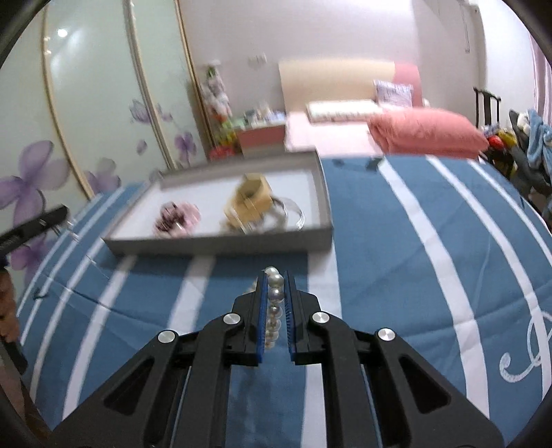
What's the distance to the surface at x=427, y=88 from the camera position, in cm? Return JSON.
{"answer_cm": 149.1}
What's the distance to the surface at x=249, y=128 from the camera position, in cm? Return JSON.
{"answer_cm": 178.6}
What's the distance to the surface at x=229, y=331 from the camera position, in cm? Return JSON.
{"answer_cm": 6.7}
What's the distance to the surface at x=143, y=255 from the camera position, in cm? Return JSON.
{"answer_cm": 25.2}
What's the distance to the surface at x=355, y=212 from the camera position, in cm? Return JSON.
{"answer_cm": 25.1}
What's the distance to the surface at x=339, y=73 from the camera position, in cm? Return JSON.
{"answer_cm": 158.1}
